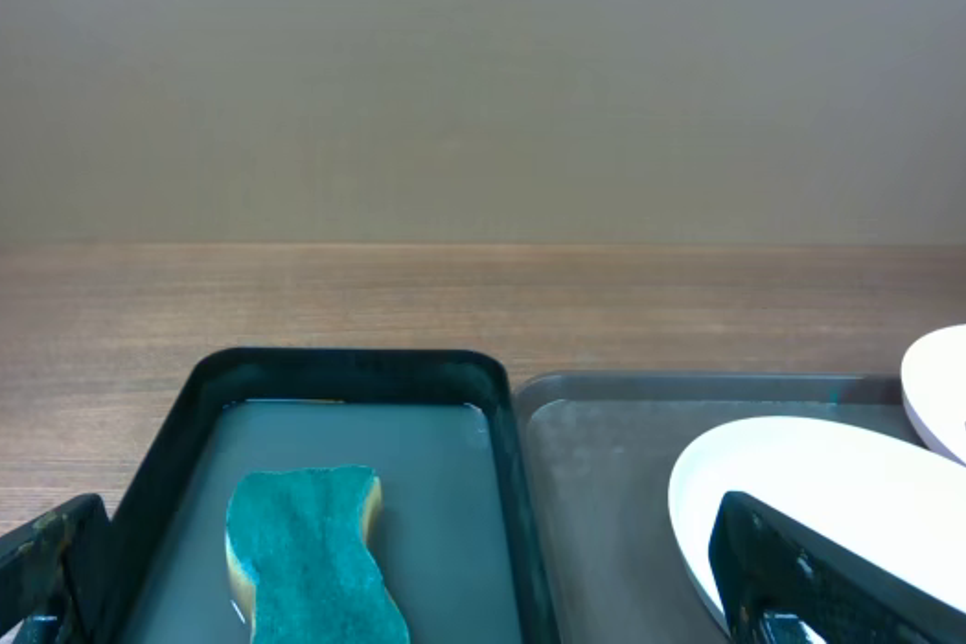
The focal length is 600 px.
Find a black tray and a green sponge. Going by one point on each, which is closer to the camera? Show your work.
Black tray: pixel (611, 424), depth ≈ 37.3 cm
Green sponge: pixel (313, 598), depth ≈ 23.4 cm
Compare the depths: 23.4 < 37.3
Answer: green sponge
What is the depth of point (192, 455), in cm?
33.2
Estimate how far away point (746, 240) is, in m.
0.63
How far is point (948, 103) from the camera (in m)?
0.56
